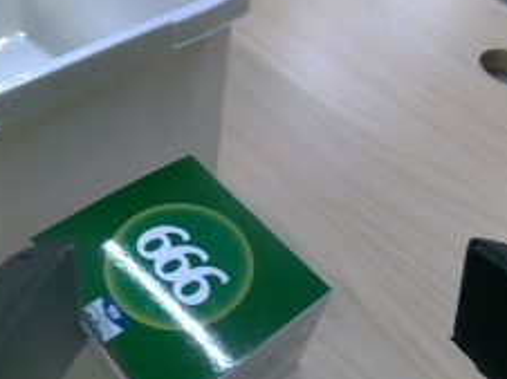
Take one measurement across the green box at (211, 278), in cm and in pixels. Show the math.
Real span ≈ 7.5 cm
Edge pixels: (100, 354), (274, 236)
Span in pixels = √((274 - 100)² + (354 - 236)²) = 210 px
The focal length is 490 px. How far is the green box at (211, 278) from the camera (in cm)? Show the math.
Depth = focal length × real span / span in pixels = 490 × 7.5 / 210 = 17.5 cm
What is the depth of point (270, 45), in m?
0.39
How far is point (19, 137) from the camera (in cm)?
17.1
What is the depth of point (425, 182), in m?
0.31
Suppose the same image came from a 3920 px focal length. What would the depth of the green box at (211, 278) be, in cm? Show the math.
Depth = focal length × real span / span in pixels = 3920 × 7.5 / 210 = 140.0 cm
